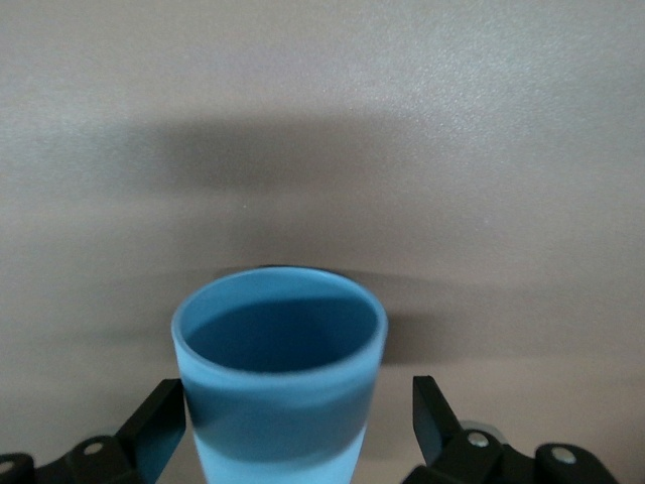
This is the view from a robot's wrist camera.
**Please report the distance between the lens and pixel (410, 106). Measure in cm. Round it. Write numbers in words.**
Fifteen centimetres

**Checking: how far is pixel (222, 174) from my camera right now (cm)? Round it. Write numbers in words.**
Sixteen centimetres

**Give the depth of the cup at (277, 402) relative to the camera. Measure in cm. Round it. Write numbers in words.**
Twelve centimetres

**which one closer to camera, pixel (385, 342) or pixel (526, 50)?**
Pixel (526, 50)

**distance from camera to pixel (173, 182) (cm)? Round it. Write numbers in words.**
Sixteen centimetres

